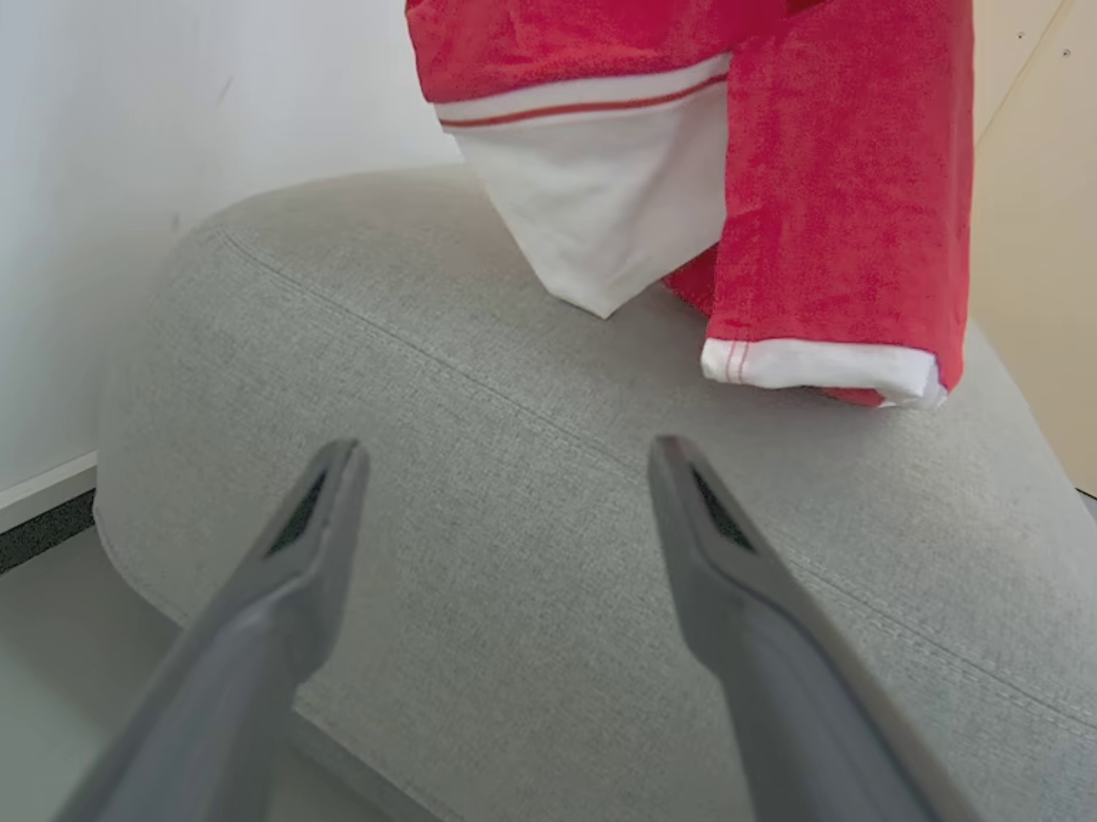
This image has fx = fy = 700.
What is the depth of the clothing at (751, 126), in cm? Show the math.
Real size: about 20.7 cm
Opposite edges: (440, 121), (971, 131)
Size in the image = sqrt((971 - 440)^2 + (131 - 121)^2) = 531 px
Distance from the camera = focal length * real size / size in the image = 700 * 20.7 / 531 = 27.3 cm
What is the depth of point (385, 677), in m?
0.336
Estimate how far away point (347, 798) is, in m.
0.451
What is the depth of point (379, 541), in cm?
31.6
